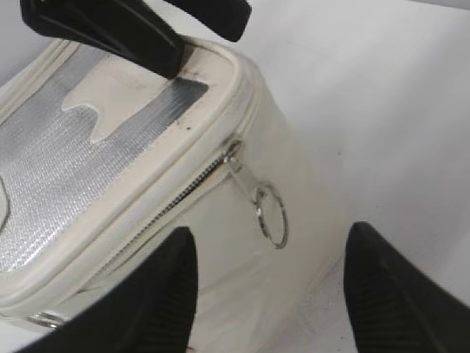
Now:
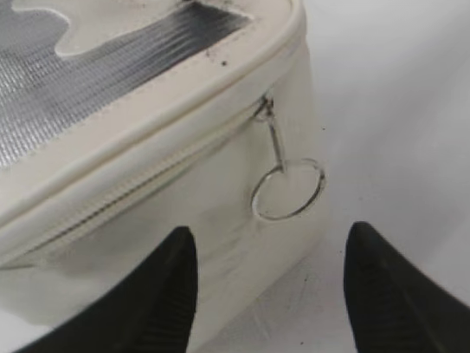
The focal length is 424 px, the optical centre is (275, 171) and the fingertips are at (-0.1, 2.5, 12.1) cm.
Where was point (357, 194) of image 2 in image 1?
[373, 203]
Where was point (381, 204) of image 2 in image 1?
[396, 208]
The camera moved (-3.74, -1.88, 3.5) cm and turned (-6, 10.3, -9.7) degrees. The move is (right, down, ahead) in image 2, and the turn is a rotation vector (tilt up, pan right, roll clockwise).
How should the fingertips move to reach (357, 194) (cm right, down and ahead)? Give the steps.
In image 1: (373, 203)
Lens distortion: small
With the camera's turn undone = (373, 203) rotated by (6, -10.3, 9.7) degrees = (292, 168)
Shift in x = 292 - 357 = -65 px
Pixels from centre = 292 - 275 = 17 px
Depth = (focal length × move right - pixels from centre × move ahead) / shift = (424 × (-3.74) - 17 × 3.5) / (-65) = (-1585.76 - 59.5) / (-65) = -1645.26 / (-65) = 25.3 cm
Right of the camera = (x - centre x) × depth / focal length = (357 - 275) × 25.3 / 424 = 4.9 cm
Down from the camera = (y - centre y) × depth / focal length = (194 - 171) × 25.3 / 424 = 1.4 cm
Offset = (right, down, depth) - fingertips = (4.9, 1.4, 25.3) - (-0.1, 2.5, 12.1) = (5.0, -1.1, 13.2) cm
Between the fingers? no
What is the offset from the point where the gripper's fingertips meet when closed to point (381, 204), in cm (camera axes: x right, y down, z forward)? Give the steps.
In image 1: (396, 208)
Lens distortion: small
With the camera's turn undone = (396, 208) rotated by (6, -10.3, 9.7) degrees = (313, 176)
Shift in x = 313 - 381 = -68 px
Pixels from centre = 313 - 275 = 38 px
Depth = (focal length × move right - pixels from centre × move ahead) / shift = (424 × (-3.74) - 38 × 3.5) / (-68) = (-1585.76 - 133) / (-68) = -1718.76 / (-68) = 25.3 cm
Right of the camera = (x - centre x) × depth / focal length = (381 - 275) × 25.3 / 424 = 6.3 cm
Down from the camera = (y - centre y) × depth / focal length = (204 - 171) × 25.3 / 424 = 2.0 cm
Offset = (right, down, depth) - fingertips = (6.3, 2.0, 25.3) - (-0.1, 2.5, 12.1) = (6.4, -0.5, 13.2) cm
Between the fingers? no
